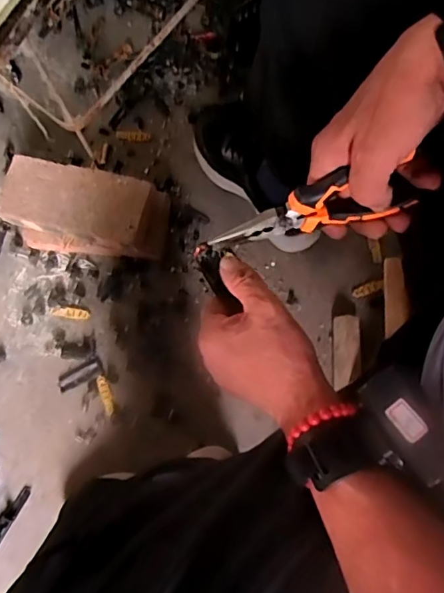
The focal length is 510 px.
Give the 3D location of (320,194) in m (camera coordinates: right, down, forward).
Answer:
(0.069, -0.071, 0.359)

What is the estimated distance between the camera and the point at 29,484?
0.736 m

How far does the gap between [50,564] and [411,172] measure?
1.152ft

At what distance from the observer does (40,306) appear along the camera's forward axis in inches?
31.11

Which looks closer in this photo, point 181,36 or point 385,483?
point 385,483

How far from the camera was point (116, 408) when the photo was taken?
74.9cm

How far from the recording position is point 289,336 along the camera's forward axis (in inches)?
13.41

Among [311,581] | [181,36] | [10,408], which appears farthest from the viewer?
[181,36]

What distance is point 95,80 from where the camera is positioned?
862mm

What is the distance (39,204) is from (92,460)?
0.378 m

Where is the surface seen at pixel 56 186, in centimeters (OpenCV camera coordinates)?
(-24.1, -16.0, 74.5)

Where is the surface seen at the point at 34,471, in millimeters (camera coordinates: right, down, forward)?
(-276, 257, 742)

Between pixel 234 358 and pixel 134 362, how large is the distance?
43.0 centimetres

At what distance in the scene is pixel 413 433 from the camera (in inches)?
11.77

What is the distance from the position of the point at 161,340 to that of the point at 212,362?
15.85 inches

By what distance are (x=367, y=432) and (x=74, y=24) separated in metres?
0.856

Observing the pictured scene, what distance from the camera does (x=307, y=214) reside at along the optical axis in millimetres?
373

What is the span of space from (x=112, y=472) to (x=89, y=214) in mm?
371

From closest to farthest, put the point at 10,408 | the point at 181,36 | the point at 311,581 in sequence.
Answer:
the point at 311,581 < the point at 10,408 < the point at 181,36

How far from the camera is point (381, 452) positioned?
0.306m

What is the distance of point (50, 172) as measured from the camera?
2.461ft

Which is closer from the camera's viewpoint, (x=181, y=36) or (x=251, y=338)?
(x=251, y=338)

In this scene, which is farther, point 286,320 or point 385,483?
point 286,320
